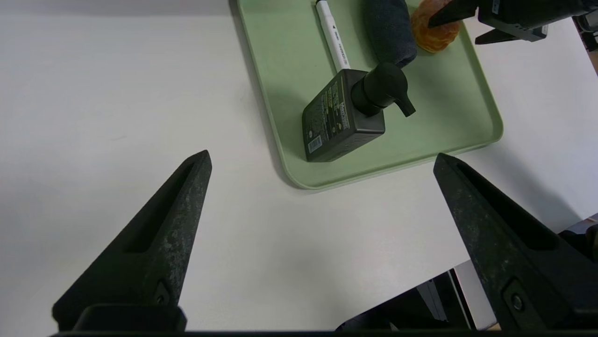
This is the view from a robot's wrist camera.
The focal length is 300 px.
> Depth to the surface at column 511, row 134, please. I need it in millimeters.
495 millimeters.
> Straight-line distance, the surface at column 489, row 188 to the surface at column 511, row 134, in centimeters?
49.7 centimeters.
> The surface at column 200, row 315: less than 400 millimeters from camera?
Yes.
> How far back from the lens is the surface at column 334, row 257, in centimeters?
32.9 centimeters.
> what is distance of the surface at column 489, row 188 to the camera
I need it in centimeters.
9.8 centimeters.
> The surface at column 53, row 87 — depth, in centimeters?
27.0 centimeters.
